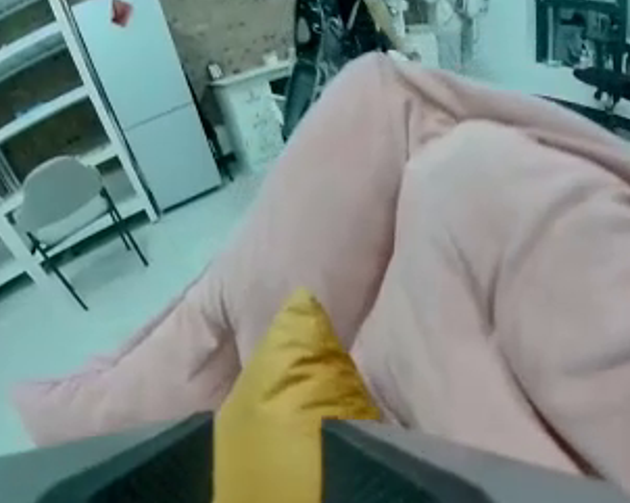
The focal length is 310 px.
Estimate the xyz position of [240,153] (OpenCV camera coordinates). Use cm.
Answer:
(-60.4, -82.6, 252.2)

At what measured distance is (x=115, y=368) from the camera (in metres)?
0.353

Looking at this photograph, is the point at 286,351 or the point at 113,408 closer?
the point at 286,351

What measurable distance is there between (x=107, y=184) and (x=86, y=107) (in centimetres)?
66.0

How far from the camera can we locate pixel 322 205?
0.258 meters

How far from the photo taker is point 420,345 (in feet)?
0.581

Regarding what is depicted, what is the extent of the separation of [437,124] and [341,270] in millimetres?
135

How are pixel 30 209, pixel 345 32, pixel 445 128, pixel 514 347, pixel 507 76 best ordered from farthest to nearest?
pixel 507 76 > pixel 345 32 > pixel 30 209 > pixel 445 128 > pixel 514 347

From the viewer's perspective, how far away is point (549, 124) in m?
0.161

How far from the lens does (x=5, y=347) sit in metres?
1.277

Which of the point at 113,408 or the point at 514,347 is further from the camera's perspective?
the point at 113,408

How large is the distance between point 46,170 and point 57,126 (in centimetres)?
138.7

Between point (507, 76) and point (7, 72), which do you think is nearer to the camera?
point (7, 72)

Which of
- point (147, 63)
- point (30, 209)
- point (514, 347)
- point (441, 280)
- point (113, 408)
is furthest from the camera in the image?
point (147, 63)

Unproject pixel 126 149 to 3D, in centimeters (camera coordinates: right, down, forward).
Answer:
(-125.0, -71.2, 184.6)

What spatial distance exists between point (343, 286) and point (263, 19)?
3084mm

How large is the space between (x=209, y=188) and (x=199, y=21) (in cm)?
144.5

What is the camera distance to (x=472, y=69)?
11.108 ft

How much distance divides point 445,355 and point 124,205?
2.390 meters

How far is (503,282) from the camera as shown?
0.130 m

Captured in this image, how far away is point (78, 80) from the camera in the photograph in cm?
186.7

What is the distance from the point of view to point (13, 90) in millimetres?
1602

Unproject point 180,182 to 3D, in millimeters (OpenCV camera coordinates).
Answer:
(-976, -518, 2153)
